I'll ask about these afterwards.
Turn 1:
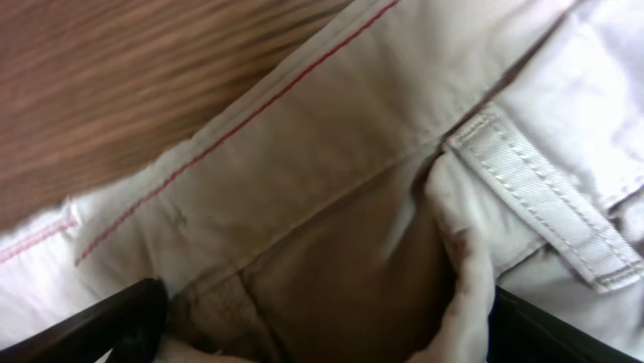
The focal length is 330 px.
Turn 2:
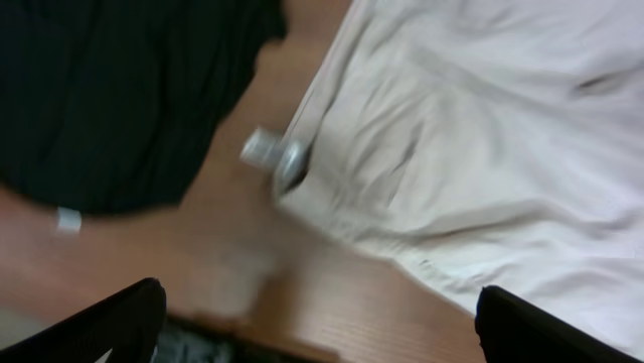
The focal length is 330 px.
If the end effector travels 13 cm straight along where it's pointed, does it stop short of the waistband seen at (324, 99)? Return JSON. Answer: {"result": true}
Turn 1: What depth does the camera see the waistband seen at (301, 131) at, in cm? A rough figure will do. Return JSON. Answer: {"result_cm": 9}
